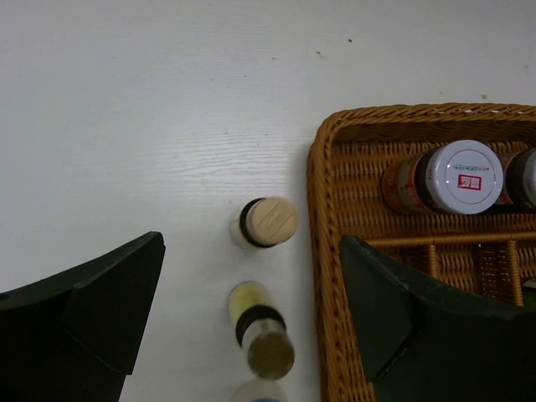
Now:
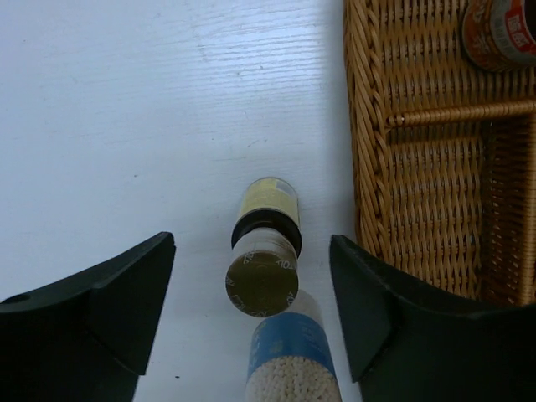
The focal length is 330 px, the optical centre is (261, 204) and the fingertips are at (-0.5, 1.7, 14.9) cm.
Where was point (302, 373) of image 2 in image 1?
out of view
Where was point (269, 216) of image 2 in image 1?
[265, 310]
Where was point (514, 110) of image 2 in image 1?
[417, 242]
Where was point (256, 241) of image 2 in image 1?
[266, 326]
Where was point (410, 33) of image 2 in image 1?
[350, 185]
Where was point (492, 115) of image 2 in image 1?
[404, 245]
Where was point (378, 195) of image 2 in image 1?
[335, 298]
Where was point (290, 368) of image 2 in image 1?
out of view
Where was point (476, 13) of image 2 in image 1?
[389, 180]
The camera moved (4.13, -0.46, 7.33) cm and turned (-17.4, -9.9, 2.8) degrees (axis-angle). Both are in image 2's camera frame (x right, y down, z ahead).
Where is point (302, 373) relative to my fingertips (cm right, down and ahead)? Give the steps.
Match in image 1: out of view, so can't triangulate
Depth ≈ 18.7 cm
Right of the camera = (x − centre x) × depth ÷ focal length = (302 − 261) × 18.7 ÷ 330 = 2.3 cm
Down from the camera = (y − centre y) × depth ÷ focal length = (373 − 204) × 18.7 ÷ 330 = 9.6 cm
Offset = (right, down, depth) − fingertips = (2.3, 9.6, 18.7) − (-0.5, 1.7, 14.9) = (2.8, 7.9, 3.8) cm
Would the fingertips close on that exact spot? no
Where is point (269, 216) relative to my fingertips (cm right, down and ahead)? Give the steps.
Match in image 1: (265, 310)
Lens distortion: small
With the camera's turn undone = (265, 310) rotated by (17.4, 9.9, -2.8) degrees = (324, 205)
Shift in x = 324 − 269 = 55 px
Pixels from centre = 324 − 261 = 63 px
Depth = (focal length × move right − pixels from centre × move ahead) ÷ shift = (330 × 4.13 − 63 × 7.33) ÷ 55 = (1362.9 − 461.79) ÷ 55 = 901.11 ÷ 55 = 16.4 cm
Right of the camera = (x − centre x) × depth ÷ focal length = (269 − 261) × 16.4 ÷ 330 = 0.4 cm
Down from the camera = (y − centre y) × depth ÷ focal length = (216 − 204) × 16.4 ÷ 330 = 0.6 cm
Offset = (right, down, depth) − fingertips = (0.4, 0.6, 16.4) − (-0.5, 1.7, 14.9) = (0.9, -1.1, 1.5) cm
Would the fingertips close on that exact spot? no
